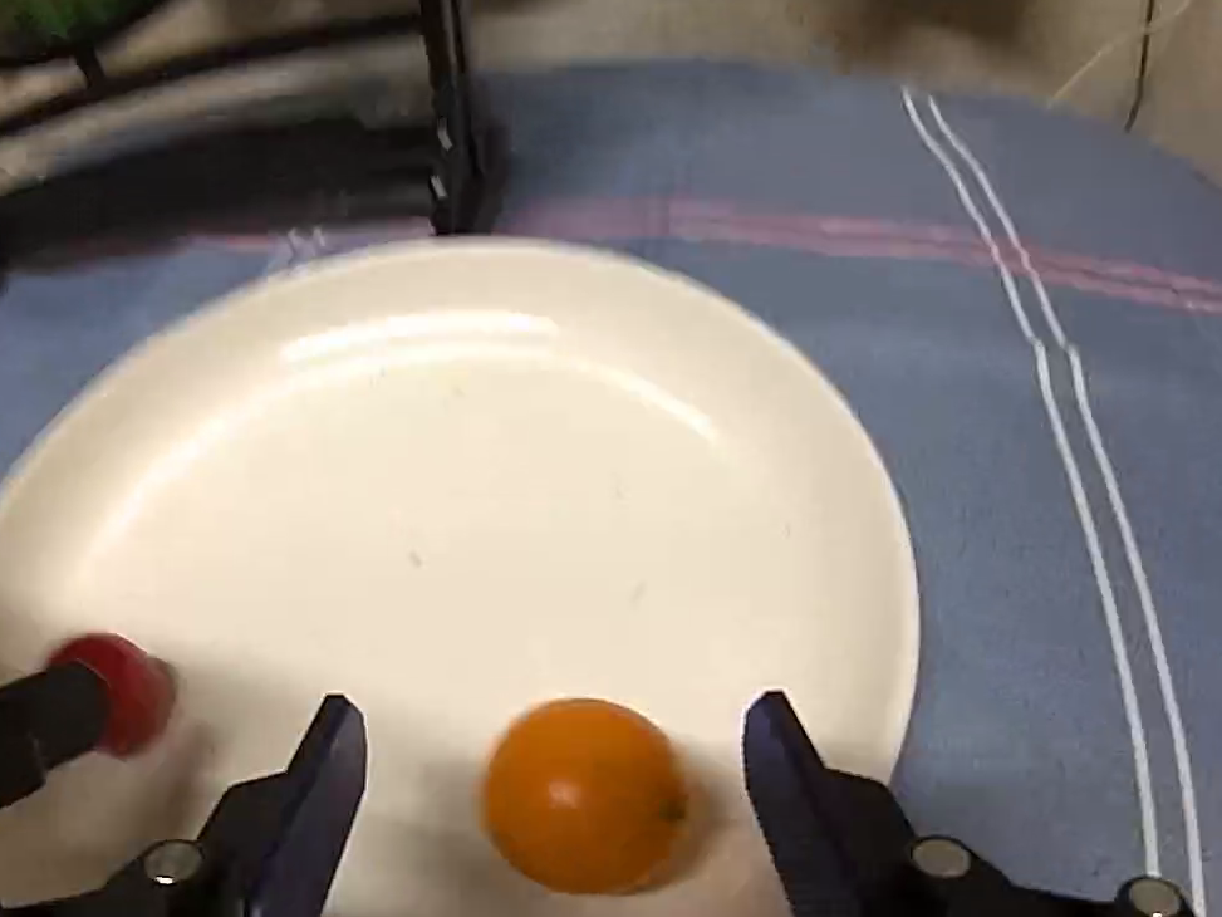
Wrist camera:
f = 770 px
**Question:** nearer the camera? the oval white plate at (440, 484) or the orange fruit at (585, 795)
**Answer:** the orange fruit

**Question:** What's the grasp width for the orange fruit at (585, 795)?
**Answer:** 3.7cm

